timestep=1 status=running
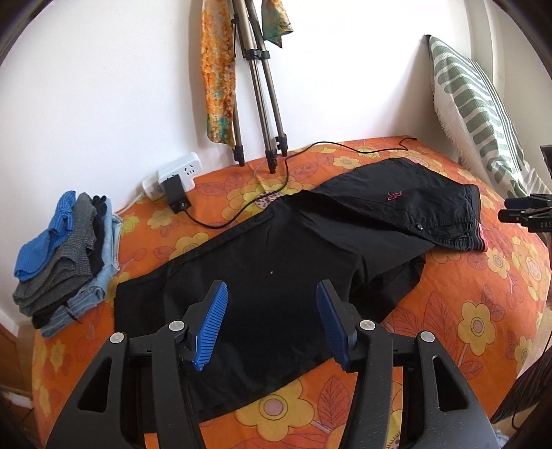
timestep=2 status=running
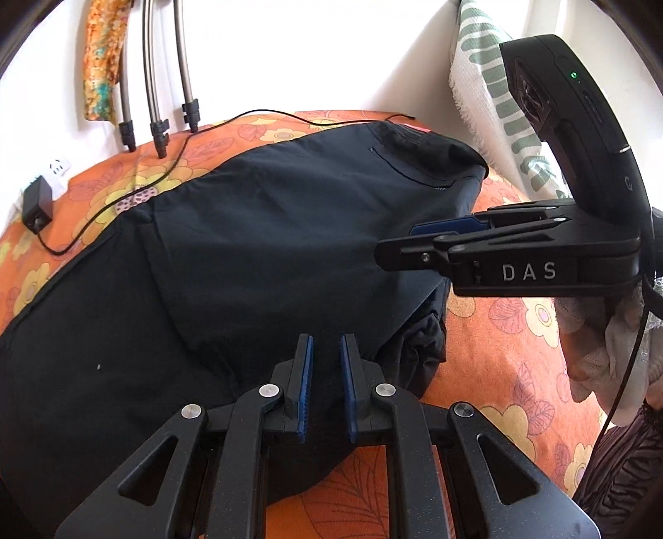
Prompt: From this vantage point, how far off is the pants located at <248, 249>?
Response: 16.4 centimetres, roughly.

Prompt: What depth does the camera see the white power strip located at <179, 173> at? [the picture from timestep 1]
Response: I'd estimate 38.8 centimetres.

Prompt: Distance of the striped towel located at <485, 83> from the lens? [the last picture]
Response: 34.7 centimetres.

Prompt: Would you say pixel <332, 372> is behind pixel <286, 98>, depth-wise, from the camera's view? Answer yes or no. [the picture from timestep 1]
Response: No

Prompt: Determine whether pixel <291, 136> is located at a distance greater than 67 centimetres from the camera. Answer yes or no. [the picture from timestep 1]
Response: No

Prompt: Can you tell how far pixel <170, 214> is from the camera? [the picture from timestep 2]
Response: It's 17.4 centimetres away.

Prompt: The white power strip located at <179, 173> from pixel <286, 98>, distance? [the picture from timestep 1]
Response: Roughly 29.3 centimetres in a straight line.

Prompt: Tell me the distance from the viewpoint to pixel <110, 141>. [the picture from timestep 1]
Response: About 34.0 centimetres.

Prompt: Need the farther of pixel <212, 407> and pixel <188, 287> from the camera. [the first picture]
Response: Pixel <188, 287> sits farther back.

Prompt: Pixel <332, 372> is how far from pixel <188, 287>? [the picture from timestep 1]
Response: Around 18.7 centimetres.

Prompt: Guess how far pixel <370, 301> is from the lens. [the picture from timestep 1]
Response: Pixel <370, 301> sits about 19.0 centimetres away.

